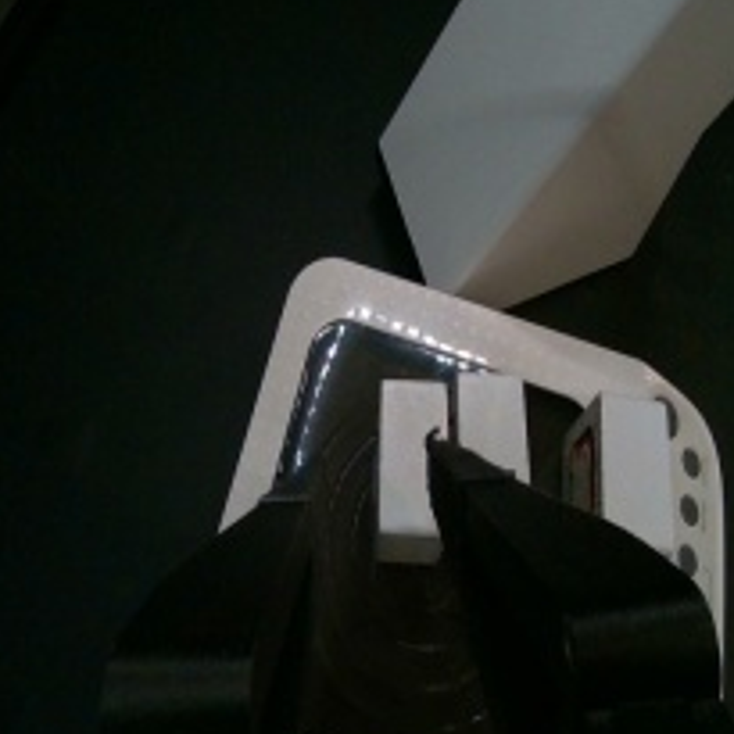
Query: distance camera the white stove at 288,352
Result: 8.3 inches.
